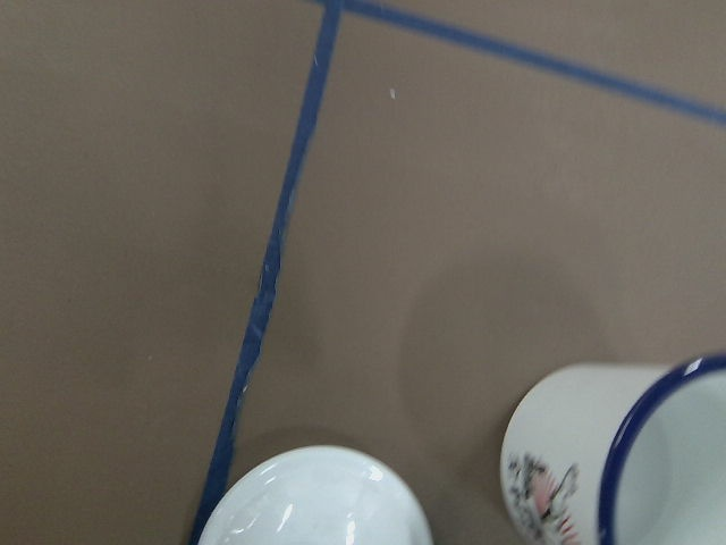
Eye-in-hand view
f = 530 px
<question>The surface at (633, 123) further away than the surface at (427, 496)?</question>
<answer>yes</answer>
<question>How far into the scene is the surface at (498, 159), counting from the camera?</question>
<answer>11.4 in</answer>
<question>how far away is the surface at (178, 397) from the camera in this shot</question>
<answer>9.8 in</answer>
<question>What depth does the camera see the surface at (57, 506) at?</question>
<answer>9.2 in</answer>
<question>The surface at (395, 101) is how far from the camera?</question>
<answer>11.2 in</answer>
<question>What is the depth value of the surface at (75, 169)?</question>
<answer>10.0 in</answer>
